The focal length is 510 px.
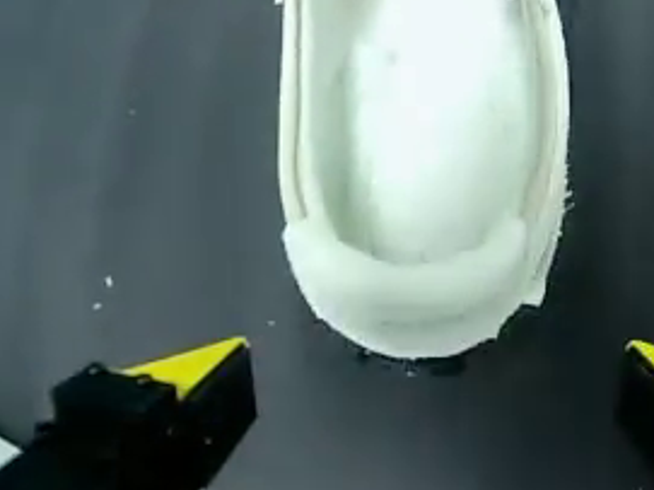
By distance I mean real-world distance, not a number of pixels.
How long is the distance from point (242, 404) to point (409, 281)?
0.05m

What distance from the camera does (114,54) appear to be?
253mm

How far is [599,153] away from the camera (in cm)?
18.5

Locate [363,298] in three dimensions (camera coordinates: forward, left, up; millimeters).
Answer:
(100, -7, -10)

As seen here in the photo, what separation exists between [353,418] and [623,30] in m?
0.21

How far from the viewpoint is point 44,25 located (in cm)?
27.4

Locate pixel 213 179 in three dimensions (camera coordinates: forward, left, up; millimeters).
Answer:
(228, 52, 28)

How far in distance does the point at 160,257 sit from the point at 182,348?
0.04 metres

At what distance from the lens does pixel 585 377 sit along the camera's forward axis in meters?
0.18

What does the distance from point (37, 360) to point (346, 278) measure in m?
0.24

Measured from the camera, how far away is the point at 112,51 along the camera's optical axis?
25.4 centimetres

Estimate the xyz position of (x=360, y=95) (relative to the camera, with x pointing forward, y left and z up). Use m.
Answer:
(0.162, -0.010, 0.049)

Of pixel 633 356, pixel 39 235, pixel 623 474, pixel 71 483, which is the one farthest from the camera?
pixel 39 235

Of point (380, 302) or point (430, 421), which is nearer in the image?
point (380, 302)

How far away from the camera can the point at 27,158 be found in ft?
0.87

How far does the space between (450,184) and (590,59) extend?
0.10 meters

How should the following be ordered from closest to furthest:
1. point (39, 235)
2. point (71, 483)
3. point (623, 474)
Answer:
point (71, 483), point (623, 474), point (39, 235)

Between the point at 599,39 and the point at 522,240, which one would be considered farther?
the point at 599,39

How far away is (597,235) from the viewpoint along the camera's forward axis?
0.18 m

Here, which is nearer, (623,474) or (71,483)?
(71,483)

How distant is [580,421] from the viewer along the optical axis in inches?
7.09

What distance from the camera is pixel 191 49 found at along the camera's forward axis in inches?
9.40

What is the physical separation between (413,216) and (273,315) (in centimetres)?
8.5
